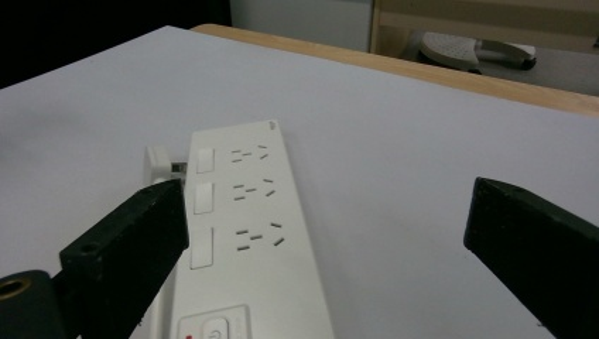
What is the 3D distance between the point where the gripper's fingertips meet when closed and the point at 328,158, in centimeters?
18.3

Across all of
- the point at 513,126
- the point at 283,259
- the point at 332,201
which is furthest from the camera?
the point at 513,126

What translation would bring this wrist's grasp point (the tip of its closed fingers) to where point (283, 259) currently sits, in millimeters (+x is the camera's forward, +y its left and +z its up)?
(77, 19, -49)

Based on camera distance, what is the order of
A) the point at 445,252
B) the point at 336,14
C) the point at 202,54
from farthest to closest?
the point at 336,14
the point at 202,54
the point at 445,252

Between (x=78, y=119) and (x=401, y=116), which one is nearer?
(x=401, y=116)

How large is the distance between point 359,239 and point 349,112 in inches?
6.76

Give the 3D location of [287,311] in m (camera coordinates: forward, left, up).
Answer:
(0.166, 0.006, -0.077)

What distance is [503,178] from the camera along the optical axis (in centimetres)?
26.2

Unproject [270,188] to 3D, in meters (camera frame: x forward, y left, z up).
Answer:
(0.234, 0.022, -0.015)

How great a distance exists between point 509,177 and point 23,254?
0.395 metres

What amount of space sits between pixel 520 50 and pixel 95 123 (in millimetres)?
2026

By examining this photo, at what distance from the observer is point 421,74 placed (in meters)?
0.438

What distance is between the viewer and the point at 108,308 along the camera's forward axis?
0.199 ft

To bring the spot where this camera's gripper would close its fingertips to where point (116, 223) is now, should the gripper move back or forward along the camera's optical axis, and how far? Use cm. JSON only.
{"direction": "back", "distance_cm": 4.4}

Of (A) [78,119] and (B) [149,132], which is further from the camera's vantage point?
(A) [78,119]

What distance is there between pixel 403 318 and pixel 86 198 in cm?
27.4

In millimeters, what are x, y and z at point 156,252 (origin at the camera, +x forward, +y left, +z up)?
(77, 36, -21)

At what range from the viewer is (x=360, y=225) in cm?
23.4

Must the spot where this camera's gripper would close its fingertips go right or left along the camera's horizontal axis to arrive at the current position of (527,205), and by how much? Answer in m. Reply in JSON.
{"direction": "right", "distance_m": 0.048}

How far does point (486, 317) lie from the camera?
18.0cm

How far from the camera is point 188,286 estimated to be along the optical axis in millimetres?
179

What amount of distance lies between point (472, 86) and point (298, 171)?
0.279m

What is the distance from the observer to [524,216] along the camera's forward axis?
0.076 metres

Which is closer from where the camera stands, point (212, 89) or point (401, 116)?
point (401, 116)

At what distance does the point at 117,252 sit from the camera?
6.4 cm

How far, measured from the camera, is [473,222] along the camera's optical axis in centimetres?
9.3
